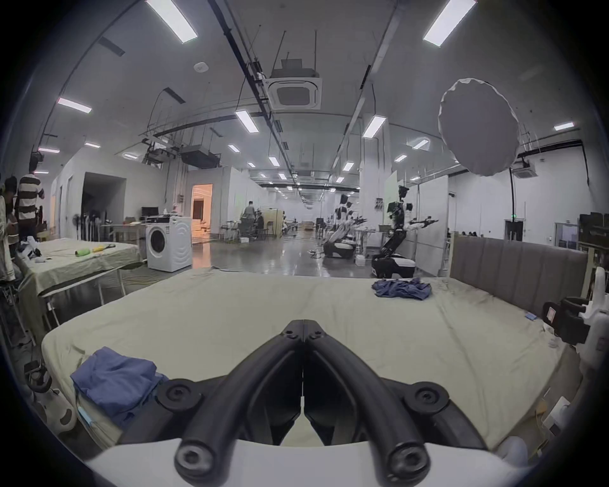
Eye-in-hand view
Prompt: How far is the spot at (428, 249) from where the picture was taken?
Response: About 286 centimeters

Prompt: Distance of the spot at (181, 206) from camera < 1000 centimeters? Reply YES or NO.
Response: YES

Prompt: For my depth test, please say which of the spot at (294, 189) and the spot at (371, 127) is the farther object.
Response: The spot at (294, 189)

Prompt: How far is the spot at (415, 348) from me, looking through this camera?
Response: About 40 centimeters

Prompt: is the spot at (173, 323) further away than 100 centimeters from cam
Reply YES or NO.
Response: NO

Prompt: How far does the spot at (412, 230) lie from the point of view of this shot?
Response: About 347 centimeters

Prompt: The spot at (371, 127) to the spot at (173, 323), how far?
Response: About 531 centimeters

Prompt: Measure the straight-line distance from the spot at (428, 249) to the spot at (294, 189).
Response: About 593 centimeters

